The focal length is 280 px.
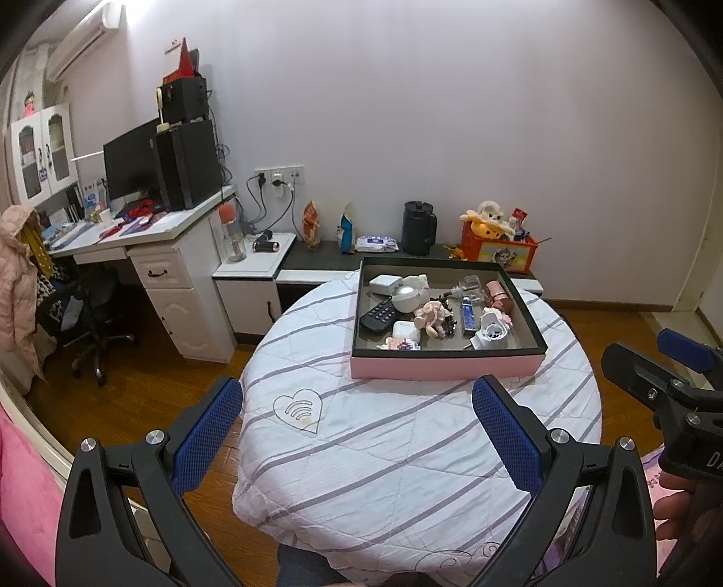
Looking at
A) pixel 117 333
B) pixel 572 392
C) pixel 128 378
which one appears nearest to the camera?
pixel 572 392

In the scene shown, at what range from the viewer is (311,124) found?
3.454 feet

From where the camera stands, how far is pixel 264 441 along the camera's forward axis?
29.3 cm

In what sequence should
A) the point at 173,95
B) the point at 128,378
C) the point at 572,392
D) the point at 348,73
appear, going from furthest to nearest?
1. the point at 128,378
2. the point at 348,73
3. the point at 173,95
4. the point at 572,392

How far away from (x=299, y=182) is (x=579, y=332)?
6.092ft

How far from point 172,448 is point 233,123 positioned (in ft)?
4.638

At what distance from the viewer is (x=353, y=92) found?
0.957 meters

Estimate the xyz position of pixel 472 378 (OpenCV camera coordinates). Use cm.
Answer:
(16.6, 11.5, 35.6)

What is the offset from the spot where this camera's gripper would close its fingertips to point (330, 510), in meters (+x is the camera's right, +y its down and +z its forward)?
(-0.025, 0.188, 0.096)

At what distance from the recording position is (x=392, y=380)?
0.364 metres

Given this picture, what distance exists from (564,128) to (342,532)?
1.643m

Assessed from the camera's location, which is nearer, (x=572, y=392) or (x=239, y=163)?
(x=572, y=392)

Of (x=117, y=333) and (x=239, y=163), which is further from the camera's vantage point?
(x=117, y=333)

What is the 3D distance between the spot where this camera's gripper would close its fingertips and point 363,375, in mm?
244

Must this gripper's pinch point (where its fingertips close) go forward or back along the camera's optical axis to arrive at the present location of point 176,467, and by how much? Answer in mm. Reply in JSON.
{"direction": "back", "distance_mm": 75}

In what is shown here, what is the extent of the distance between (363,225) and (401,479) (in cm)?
120.6

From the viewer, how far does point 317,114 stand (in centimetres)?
102.3

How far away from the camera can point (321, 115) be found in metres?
1.029

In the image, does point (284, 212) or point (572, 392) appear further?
point (284, 212)

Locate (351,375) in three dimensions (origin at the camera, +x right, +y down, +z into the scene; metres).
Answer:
(-0.004, 0.105, 0.366)

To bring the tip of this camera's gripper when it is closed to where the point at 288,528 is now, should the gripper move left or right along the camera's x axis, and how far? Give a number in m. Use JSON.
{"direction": "left", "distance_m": 0.077}

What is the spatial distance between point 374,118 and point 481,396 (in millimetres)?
1231

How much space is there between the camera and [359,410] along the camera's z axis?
0.328 m

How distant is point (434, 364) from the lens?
34.2cm

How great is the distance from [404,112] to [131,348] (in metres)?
1.969

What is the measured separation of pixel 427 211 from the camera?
3.698ft

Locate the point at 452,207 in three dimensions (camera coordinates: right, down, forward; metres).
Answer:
(0.470, -0.430, 1.234)
